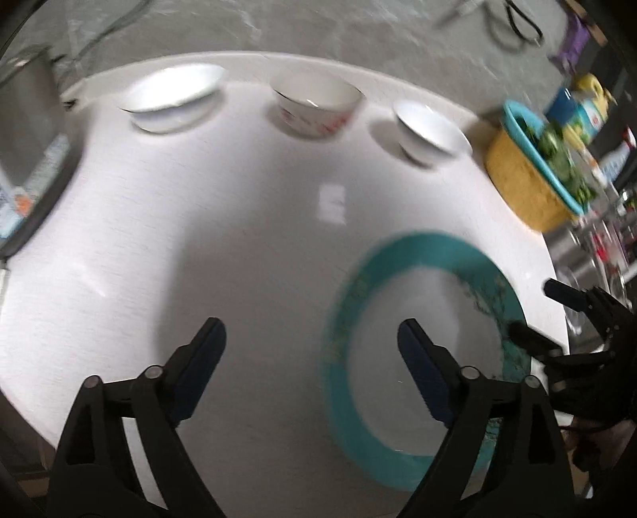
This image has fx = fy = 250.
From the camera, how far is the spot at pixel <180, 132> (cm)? ~22.8 cm.
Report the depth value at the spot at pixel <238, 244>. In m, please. ~0.175 m.
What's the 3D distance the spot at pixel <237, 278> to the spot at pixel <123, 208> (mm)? ~133 mm.
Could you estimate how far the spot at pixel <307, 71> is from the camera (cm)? ~32.7 cm.
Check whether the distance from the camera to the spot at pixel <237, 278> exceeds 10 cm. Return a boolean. True
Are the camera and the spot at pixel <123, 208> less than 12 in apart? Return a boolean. True
